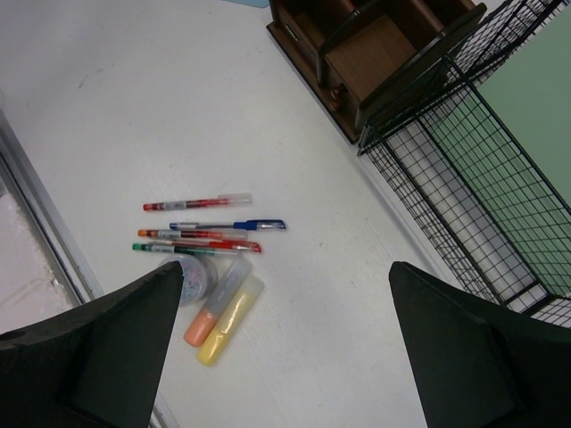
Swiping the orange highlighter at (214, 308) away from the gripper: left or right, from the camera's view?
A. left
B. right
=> A
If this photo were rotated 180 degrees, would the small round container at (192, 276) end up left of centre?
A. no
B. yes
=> A
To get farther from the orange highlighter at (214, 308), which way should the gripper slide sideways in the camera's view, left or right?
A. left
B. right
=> B
